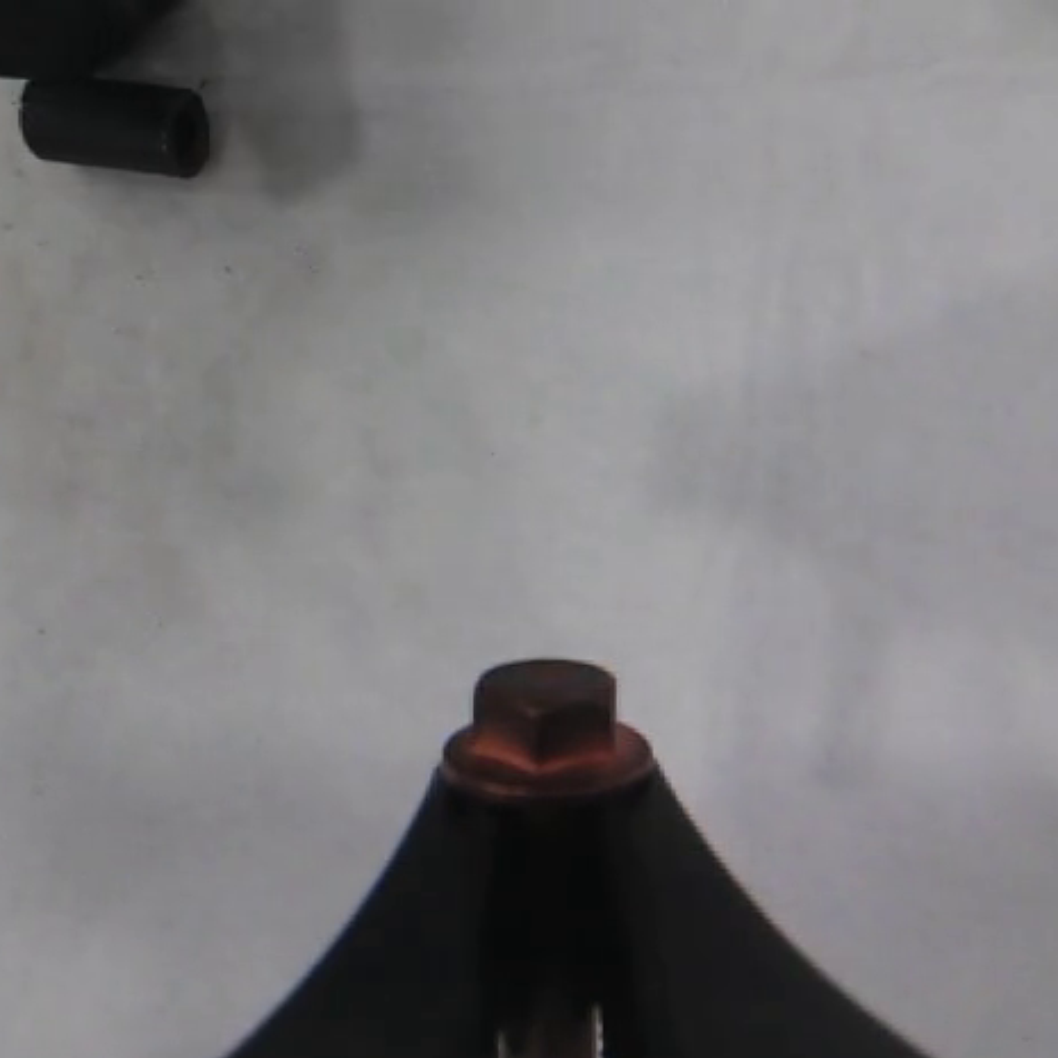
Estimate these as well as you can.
- What's the biggest dimension of the black sleeve located at (117, 121)?
- 3.8cm
- To grasp the black sleeve located at (117, 121), what opening width is needed?
- 1.7cm
- Where along the depth axis is the copper bolt located at (544, 724), counting from the camera?
- 9.7cm
